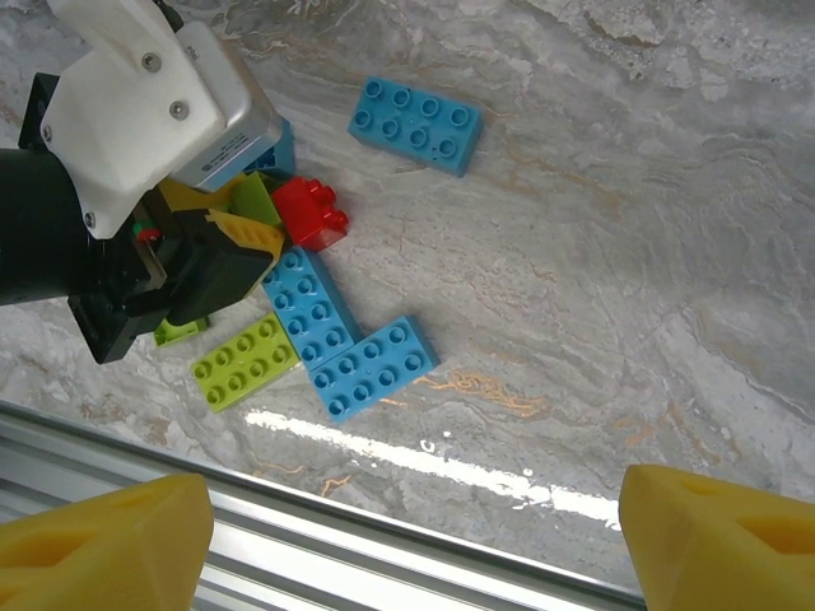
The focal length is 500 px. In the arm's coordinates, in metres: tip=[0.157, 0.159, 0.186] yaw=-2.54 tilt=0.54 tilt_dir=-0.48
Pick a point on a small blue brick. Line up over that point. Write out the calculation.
Small blue brick: pixel (389, 359)
Spot straight below the gripper: (502, 383)
Gap right in the picture ≈ -0.055 m
Gap up in the picture ≈ 0.014 m
Picture right, in the arm's axes = (cos(yaw), sin(yaw)) = (cos(-2.54), sin(-2.54)) = (-0.824, -0.566)
Picture up, in the arm's axes = (-sin(yaw), cos(yaw)) = (0.566, -0.824)
Move = gap right × picture right + gap up × picture up = -0.055 × (-0.824, -0.566) + 0.014 × (0.566, -0.824) = (0.053, 0.020) m
Goal = tip + move = (0.157, 0.159) + (0.053, 0.020) = (0.210, 0.179) m
Length of the move = √(0.053² + 0.020²) = 0.057 m
Lined up already (within 0.02 m)? 0.057 ≥ 0.02, so no
